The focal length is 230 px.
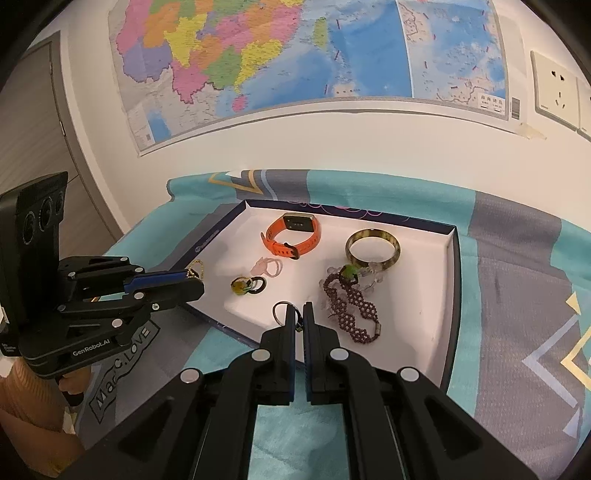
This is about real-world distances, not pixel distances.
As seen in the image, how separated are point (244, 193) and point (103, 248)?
1.254 m

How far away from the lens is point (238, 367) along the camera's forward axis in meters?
0.070

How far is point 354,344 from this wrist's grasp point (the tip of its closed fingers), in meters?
0.073

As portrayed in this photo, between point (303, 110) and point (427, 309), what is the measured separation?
30.7 centimetres

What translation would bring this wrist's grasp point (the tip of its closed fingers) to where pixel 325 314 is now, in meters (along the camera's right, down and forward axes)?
(0.025, 0.018, 0.071)

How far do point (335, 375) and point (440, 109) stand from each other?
304mm

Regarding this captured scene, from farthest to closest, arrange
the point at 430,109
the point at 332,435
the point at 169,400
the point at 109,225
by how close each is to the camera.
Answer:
1. the point at 109,225
2. the point at 430,109
3. the point at 332,435
4. the point at 169,400

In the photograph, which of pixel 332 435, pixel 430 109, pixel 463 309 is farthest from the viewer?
pixel 430 109

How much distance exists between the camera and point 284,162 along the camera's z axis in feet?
1.196

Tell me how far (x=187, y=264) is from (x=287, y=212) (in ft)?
0.482

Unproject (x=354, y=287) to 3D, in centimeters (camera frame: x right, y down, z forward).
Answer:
(5.2, 2.9, 19.6)

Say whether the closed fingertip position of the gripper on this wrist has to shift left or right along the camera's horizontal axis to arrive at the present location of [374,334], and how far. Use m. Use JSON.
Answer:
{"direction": "right", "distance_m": 0.064}

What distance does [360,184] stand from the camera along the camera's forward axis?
0.308m

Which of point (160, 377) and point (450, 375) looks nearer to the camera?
point (450, 375)

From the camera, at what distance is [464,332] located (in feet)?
0.494

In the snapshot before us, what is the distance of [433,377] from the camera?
0.131 meters

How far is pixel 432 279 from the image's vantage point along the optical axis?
200 millimetres

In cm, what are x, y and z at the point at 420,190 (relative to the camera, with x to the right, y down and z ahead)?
(16.8, -8.8, 26.6)

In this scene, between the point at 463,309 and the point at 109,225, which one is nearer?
the point at 463,309

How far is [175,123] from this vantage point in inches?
16.30

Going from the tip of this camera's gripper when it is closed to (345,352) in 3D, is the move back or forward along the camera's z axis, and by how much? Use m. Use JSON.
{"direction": "back", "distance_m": 0.051}

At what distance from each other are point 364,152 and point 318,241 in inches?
5.89

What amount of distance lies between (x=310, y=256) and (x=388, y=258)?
0.089 meters

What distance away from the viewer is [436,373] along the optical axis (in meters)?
0.131

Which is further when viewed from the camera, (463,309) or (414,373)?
(463,309)

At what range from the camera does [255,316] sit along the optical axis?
213mm

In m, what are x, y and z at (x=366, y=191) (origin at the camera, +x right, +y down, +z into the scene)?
(0.100, -0.092, 0.307)
